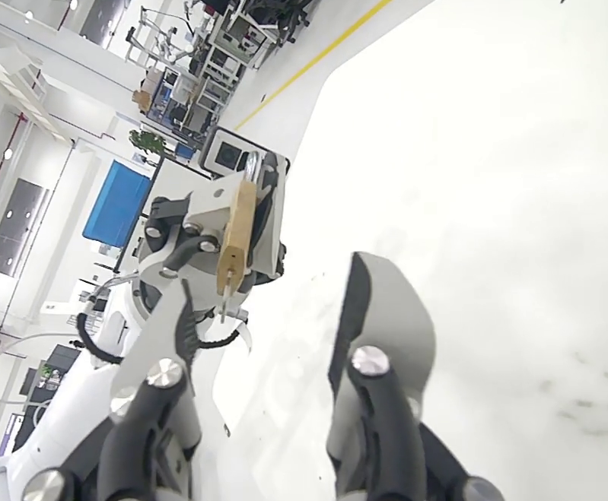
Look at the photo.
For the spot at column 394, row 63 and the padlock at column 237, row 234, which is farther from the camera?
the spot at column 394, row 63
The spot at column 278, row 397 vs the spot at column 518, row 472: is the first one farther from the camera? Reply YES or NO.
YES
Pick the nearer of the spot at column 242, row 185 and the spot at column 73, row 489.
the spot at column 73, row 489
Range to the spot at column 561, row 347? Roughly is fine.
20 cm
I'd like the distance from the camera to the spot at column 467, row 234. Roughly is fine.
29 cm
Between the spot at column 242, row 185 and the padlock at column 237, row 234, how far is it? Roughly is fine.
2 cm
